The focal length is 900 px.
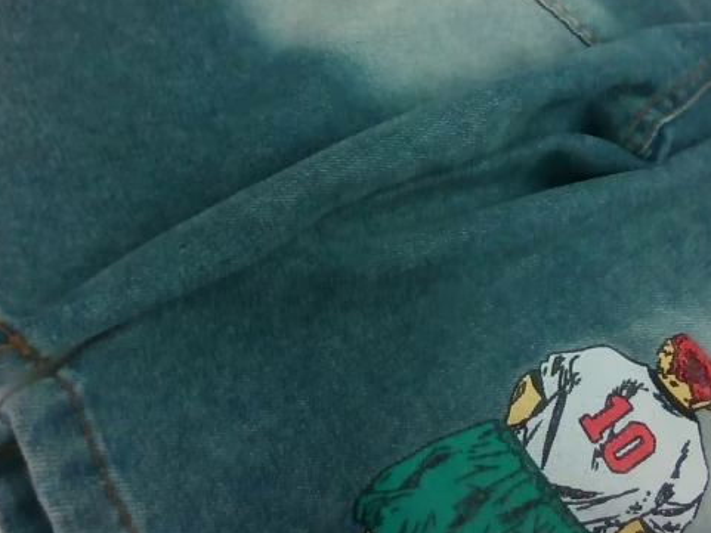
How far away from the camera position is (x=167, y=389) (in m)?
0.22

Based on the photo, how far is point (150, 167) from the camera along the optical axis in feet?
0.87

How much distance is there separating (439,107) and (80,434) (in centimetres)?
14.3

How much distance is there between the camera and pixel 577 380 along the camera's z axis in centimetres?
28.1

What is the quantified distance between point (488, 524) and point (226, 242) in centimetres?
10.2

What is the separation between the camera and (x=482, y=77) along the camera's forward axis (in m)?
0.34

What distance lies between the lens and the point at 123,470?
212mm

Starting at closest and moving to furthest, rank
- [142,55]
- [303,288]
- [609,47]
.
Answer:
[303,288], [142,55], [609,47]

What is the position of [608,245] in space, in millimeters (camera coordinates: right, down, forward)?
(86, -7, 315)

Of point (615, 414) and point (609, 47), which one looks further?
point (609, 47)

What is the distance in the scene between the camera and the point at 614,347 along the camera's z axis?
29.3cm

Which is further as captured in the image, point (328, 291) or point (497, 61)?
point (497, 61)

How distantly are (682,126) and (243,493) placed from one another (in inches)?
8.54

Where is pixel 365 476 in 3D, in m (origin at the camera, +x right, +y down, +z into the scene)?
(0.003, 0.055, 0.239)

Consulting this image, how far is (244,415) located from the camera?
23.2 centimetres

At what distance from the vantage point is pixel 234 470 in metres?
0.23

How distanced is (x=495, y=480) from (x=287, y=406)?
0.204 ft

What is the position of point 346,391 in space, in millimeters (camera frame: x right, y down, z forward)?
(-2, 35, 248)

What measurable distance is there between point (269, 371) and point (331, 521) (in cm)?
4.2

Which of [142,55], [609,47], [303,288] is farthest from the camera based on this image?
[609,47]

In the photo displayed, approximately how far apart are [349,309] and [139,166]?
0.247ft

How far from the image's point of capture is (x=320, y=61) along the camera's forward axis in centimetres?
31.1
